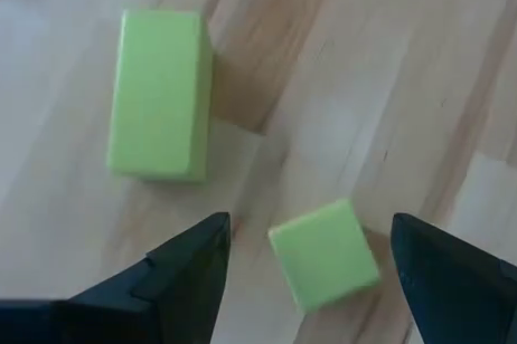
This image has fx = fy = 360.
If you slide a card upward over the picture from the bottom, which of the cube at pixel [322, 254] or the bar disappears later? the bar
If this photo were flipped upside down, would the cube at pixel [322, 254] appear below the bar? no
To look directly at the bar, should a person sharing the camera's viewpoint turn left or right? left
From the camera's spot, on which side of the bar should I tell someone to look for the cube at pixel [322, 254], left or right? right
